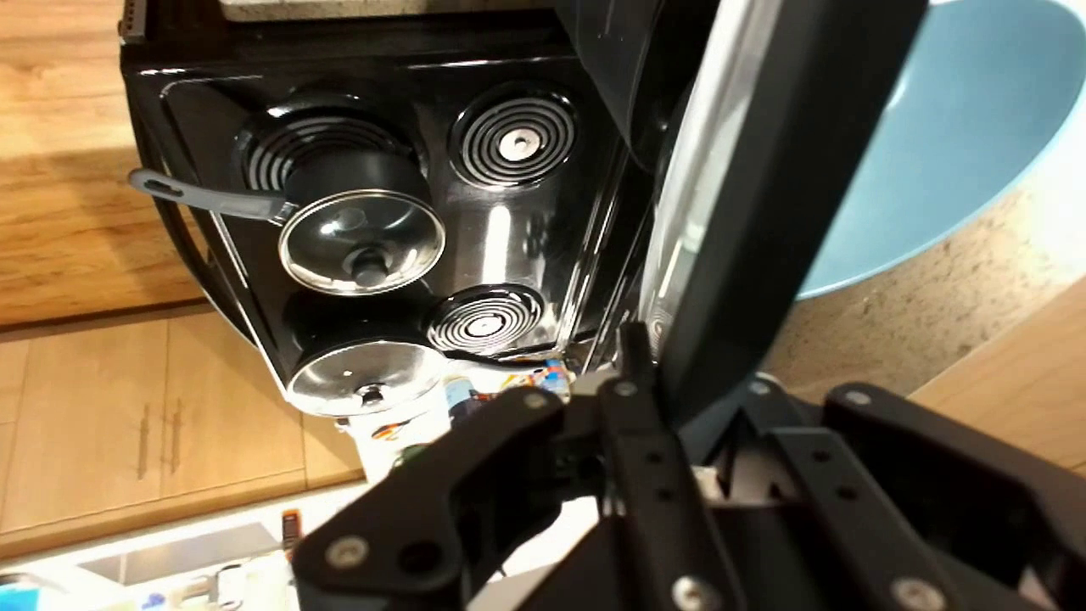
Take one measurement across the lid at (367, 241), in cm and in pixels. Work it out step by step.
Actual size ≈ 18.9 cm
Edges: (280, 252), (444, 232)
Size in the image = √((444 − 280)² + (252 − 232)²) = 165 px
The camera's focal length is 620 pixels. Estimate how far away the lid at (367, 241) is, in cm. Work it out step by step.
Depth = focal length × actual size / size in the image = 620 × 18.9 / 165 = 71.0 cm
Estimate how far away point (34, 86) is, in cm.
144.5
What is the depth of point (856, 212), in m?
0.553
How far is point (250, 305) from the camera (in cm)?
90.5
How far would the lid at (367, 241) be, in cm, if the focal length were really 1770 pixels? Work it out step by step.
Depth = focal length × actual size / size in the image = 1770 × 18.9 / 165 = 202.7 cm
